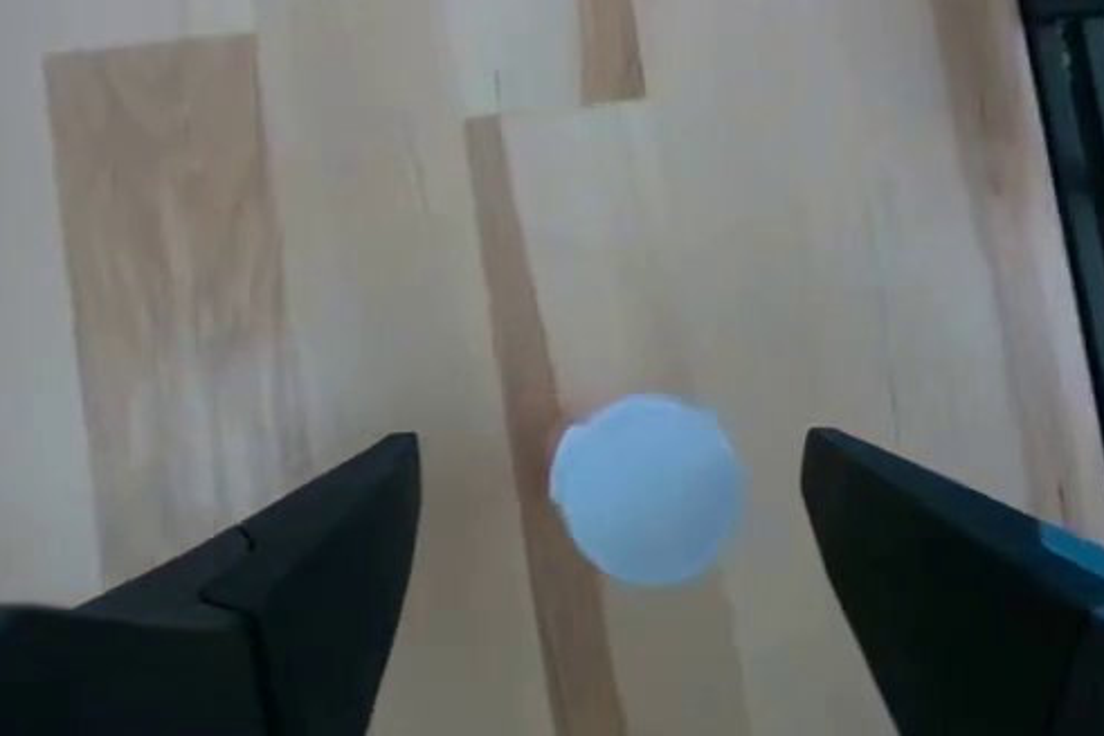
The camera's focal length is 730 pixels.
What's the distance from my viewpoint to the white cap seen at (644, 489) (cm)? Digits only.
10.4
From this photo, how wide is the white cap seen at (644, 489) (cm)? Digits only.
2.6
